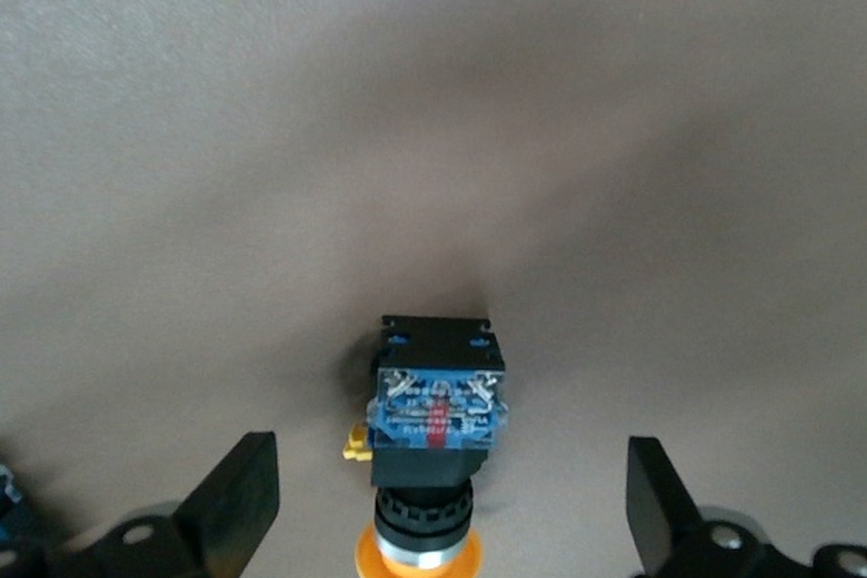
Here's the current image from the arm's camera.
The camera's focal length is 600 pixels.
Query: The yellow-capped button at 436,440: nearer than 3.2 centimetres to the end effector's fingertips? Yes or no?
Result: Yes
